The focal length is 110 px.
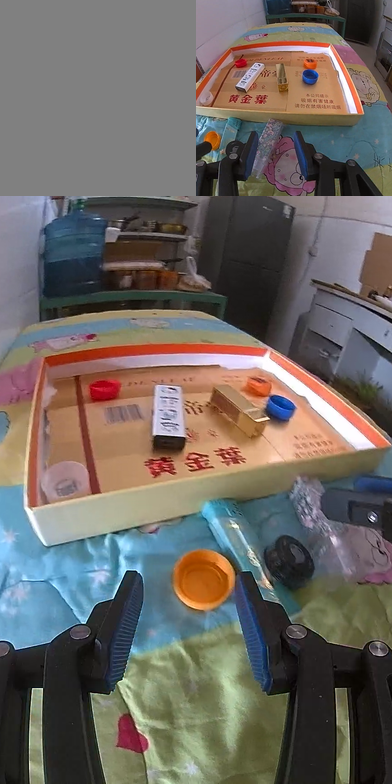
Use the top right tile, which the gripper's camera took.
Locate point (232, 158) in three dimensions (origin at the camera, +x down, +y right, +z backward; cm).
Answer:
(4.4, -4.3, -6.5)

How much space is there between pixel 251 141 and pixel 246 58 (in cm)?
27.0

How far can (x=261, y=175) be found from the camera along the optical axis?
0.113 metres

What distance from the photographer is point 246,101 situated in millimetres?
188

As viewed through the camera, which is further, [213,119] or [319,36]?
[319,36]

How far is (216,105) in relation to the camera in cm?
18.1

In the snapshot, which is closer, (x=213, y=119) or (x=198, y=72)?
(x=213, y=119)

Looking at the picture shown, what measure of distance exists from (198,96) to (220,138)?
115 millimetres

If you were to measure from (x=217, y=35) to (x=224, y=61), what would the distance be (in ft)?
0.647

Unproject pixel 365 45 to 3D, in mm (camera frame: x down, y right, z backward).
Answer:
(-1055, 1480, -1791)

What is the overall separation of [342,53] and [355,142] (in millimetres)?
280

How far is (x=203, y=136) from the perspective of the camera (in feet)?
0.454

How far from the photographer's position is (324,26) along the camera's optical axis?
22.23 inches

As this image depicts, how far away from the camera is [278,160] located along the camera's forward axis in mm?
128

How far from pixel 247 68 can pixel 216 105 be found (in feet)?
0.367

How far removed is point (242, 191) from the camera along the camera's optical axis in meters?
0.094

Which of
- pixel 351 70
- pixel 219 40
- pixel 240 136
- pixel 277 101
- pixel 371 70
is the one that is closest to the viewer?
pixel 240 136

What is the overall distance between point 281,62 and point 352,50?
27.0 cm

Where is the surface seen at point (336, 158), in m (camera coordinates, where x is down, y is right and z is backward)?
(0.078, 0.060, -0.129)

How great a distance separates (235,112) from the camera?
0.473ft

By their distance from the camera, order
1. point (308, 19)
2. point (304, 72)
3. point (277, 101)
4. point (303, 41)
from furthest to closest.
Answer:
point (308, 19) → point (303, 41) → point (304, 72) → point (277, 101)

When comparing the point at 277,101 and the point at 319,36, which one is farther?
the point at 319,36

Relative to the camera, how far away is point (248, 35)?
474mm
